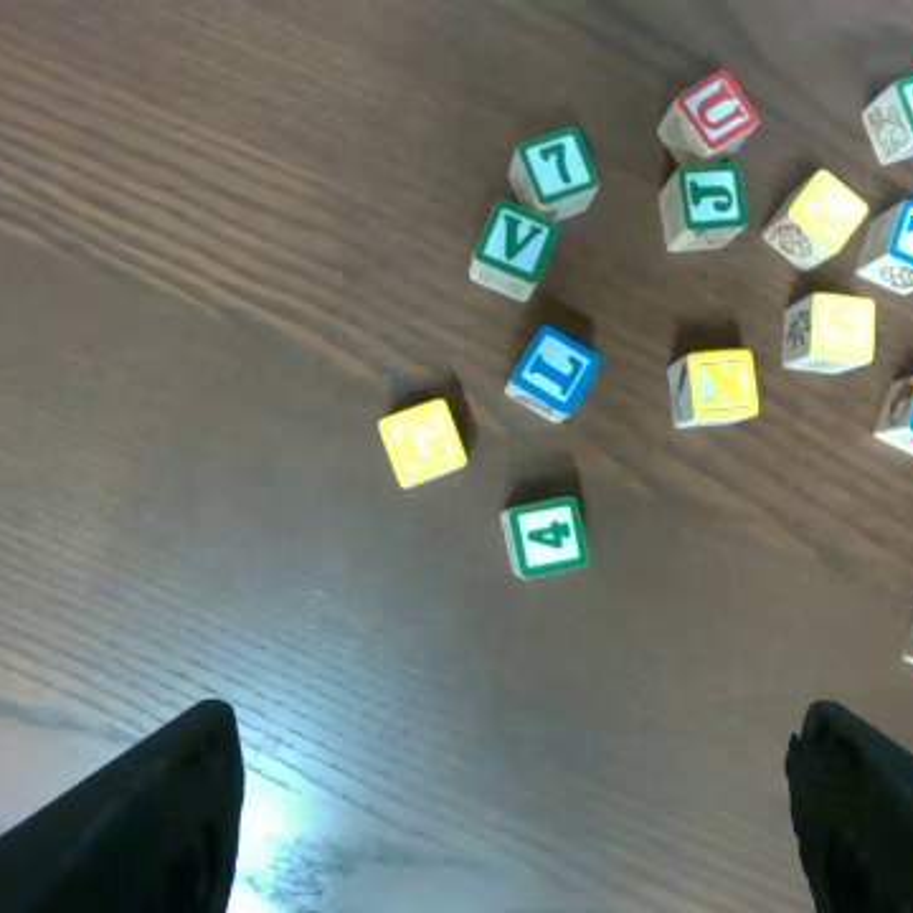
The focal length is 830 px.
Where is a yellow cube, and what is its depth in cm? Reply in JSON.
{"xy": [422, 442], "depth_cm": 34.6}
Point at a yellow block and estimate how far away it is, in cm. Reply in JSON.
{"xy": [828, 206], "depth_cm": 37.6}
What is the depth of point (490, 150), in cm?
39.1
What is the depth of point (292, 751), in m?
0.360
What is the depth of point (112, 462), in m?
0.360
